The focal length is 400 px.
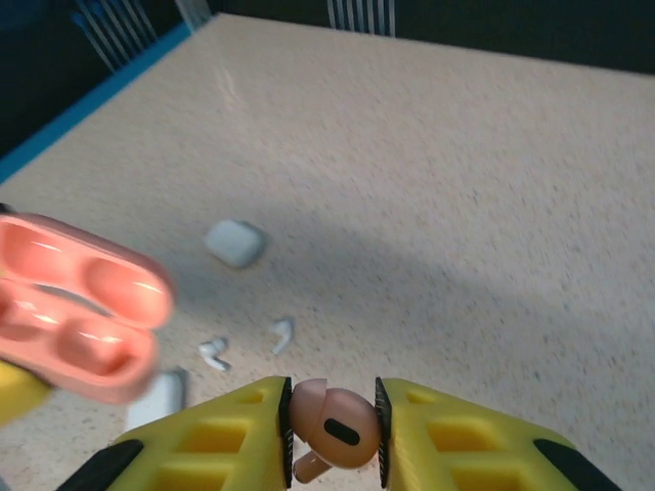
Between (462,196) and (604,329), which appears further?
(462,196)

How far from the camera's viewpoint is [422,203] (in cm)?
42.3

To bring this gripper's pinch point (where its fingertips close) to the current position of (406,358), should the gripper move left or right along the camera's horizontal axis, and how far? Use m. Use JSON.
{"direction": "right", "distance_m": 0.063}

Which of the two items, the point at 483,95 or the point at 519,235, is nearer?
the point at 519,235

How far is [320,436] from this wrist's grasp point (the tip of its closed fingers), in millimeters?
13

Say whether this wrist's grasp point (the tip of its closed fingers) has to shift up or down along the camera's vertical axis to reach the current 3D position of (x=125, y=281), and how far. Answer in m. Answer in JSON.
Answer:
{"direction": "up", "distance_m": 0.025}

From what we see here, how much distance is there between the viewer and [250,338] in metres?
0.367

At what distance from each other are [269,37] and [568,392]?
67.8cm

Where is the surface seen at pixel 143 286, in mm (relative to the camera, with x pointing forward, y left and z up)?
(119, 55, -11)

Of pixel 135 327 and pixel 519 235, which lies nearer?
pixel 135 327

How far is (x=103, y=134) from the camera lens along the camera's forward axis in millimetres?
603

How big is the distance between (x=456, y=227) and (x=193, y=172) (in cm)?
33.3

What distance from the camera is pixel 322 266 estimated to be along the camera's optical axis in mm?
398

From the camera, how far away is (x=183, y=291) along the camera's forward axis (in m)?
0.410

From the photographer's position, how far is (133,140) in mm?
580

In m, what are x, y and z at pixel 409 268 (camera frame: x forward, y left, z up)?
(0.380, -0.077, -0.018)

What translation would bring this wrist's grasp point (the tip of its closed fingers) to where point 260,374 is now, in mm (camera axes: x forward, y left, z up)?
(252, 60, -73)

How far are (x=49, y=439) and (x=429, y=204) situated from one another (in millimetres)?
414

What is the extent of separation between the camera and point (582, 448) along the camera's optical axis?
0.275 meters

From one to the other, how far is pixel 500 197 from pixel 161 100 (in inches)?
20.77

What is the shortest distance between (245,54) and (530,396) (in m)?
0.644

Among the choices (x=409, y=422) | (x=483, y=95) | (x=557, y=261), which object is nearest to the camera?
(x=409, y=422)

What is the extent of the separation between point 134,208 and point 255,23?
0.446m

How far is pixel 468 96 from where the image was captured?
20.04 inches

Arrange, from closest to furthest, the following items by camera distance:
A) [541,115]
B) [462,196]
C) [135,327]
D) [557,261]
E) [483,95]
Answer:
[135,327] → [557,261] → [462,196] → [541,115] → [483,95]

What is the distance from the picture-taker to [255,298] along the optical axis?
391mm

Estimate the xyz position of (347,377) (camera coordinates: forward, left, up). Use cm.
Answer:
(33.1, -1.5, -10.6)
